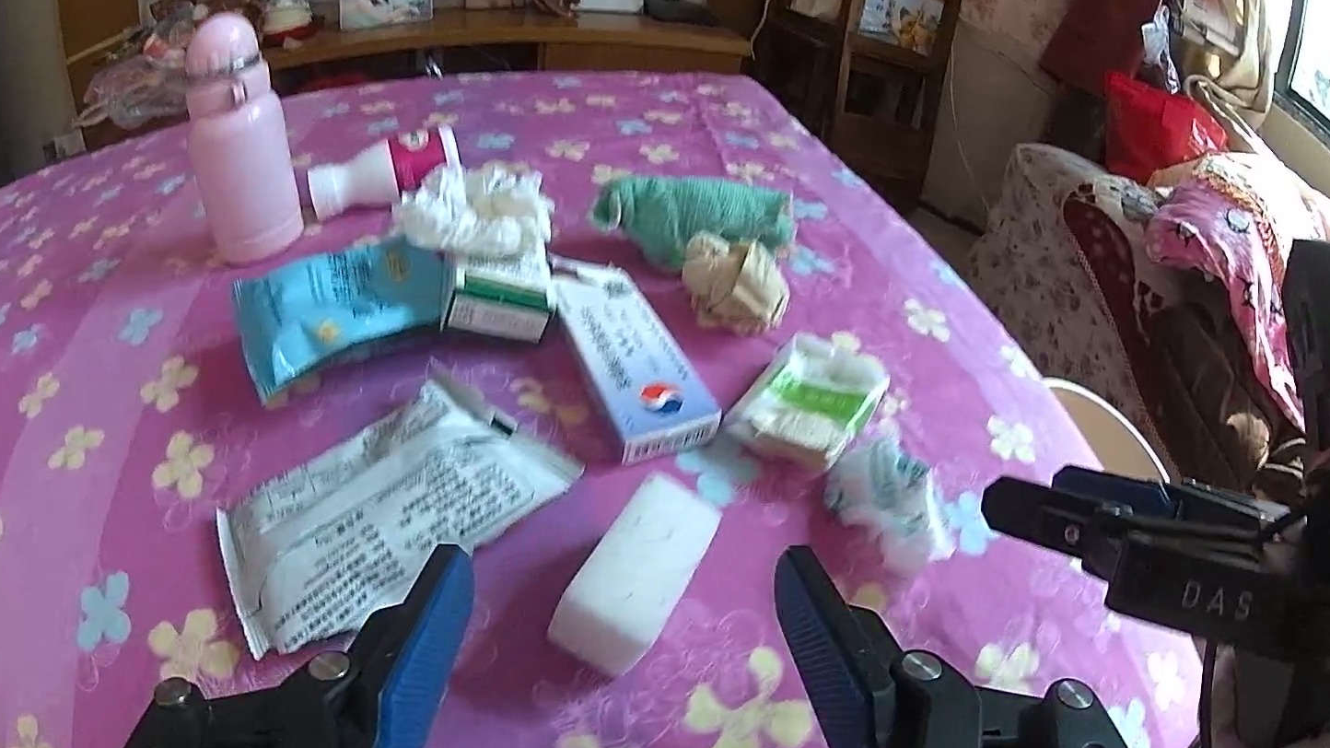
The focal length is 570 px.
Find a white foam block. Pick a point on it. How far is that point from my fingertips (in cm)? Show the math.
Where the fingertips would meet: pixel (618, 557), depth ≈ 13.1 cm
White foam block: pixel (618, 602), depth ≈ 15.4 cm
Ahead = object depth - fingertip depth = 15.4 - 13.1 = 2.3 cm
Right of the fingertips ≈ 0.0 cm
Down from the fingertips ≈ 2.0 cm
Distance = √(ahead² + right² + down²) = √(2.3² + 0.0² + 2.0²) = 3.0 cm
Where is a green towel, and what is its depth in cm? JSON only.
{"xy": [659, 211], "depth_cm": 30.3}
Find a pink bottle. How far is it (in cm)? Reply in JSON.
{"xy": [239, 136], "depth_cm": 25.4}
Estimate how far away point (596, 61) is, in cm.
121.8
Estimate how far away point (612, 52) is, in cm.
121.0
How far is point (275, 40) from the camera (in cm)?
98.7
